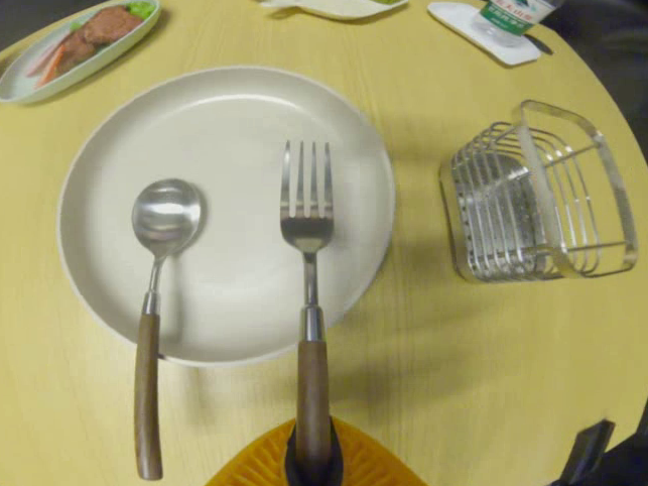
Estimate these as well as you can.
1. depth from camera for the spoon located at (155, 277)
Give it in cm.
15.8 cm
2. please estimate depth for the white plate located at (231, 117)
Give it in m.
0.204 m
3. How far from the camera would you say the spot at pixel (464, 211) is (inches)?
7.4 in
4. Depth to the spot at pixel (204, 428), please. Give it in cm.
16.1 cm
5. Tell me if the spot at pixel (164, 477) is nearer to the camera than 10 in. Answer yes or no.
yes
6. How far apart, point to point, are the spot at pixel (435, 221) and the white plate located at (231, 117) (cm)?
15.7 cm
